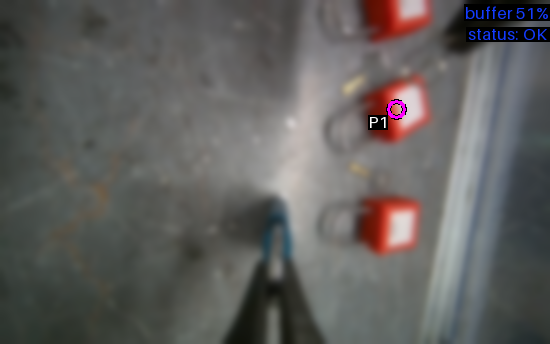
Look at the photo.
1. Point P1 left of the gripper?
No
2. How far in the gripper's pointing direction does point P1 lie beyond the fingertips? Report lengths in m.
0.084 m ahead.
